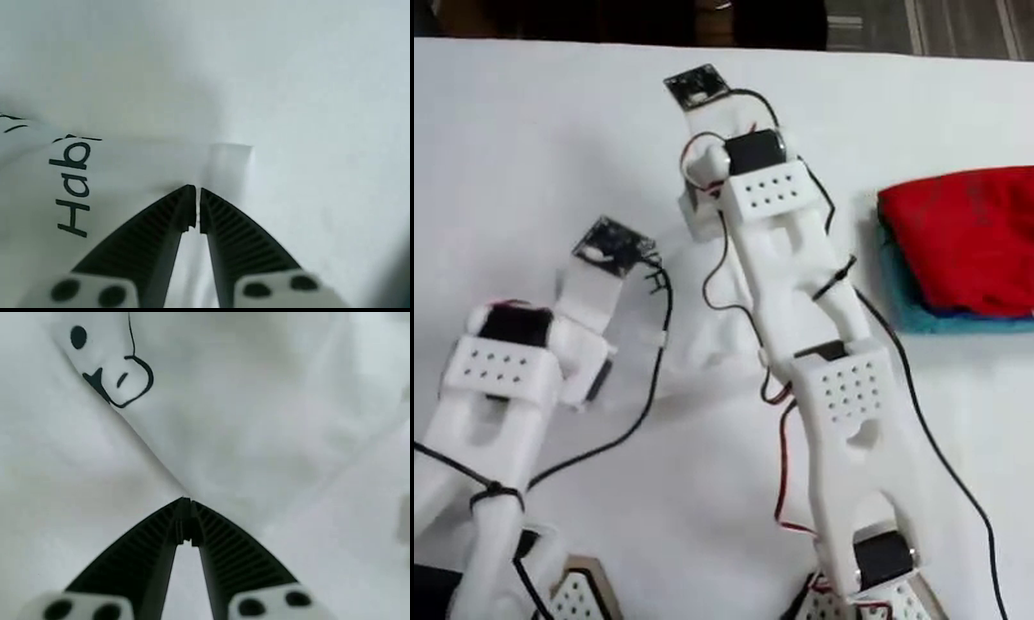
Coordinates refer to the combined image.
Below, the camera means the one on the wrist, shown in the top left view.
<question>Find the depth of the small white label at x=230, y=163. Round it.</question>
<answer>The small white label at x=230, y=163 sits about 6 inches away.</answer>
<question>From the camera, how far is the point at x=301, y=262? Round it.</question>
<answer>Maybe 7 inches.</answer>
<question>Where along the depth axis is the point at x=240, y=42, counting from the camera? Round it.</question>
<answer>Depth: 6 inches.</answer>
<question>Say the depth of the point at x=98, y=100. Round it.</question>
<answer>Its depth is about 6 inches.</answer>
